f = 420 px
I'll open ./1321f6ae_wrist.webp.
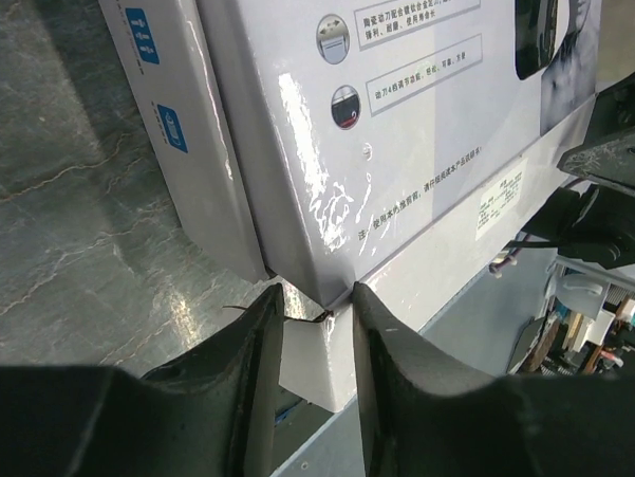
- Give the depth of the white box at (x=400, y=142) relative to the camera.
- Approx. 149 millimeters.
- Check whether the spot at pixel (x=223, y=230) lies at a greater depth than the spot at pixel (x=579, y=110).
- No.
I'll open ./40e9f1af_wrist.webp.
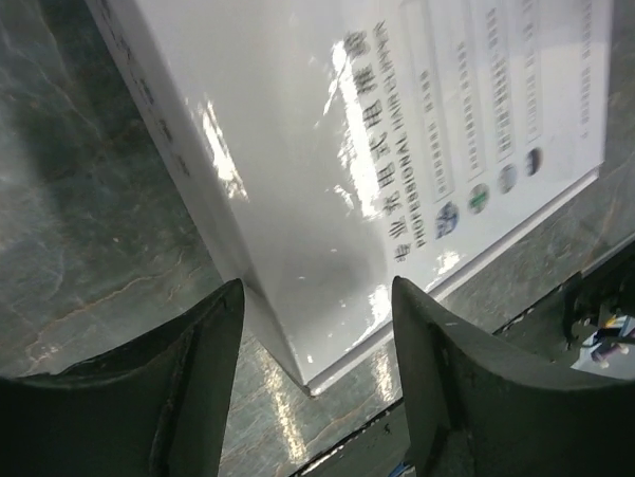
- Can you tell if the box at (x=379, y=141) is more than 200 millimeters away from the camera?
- No.
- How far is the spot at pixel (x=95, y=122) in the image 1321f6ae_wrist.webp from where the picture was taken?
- Approx. 156 millimeters.
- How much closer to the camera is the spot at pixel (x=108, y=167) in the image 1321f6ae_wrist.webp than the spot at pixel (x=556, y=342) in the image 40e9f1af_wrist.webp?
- 234 millimeters.
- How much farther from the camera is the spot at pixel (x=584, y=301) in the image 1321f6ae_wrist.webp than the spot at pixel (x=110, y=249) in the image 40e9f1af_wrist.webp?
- 616 millimeters.
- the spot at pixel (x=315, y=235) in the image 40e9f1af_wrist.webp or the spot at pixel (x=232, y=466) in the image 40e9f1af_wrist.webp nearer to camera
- The spot at pixel (x=315, y=235) in the image 40e9f1af_wrist.webp.
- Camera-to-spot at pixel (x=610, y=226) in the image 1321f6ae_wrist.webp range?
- Approx. 399 millimeters.
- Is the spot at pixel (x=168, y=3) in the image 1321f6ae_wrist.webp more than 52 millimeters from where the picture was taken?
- Yes.
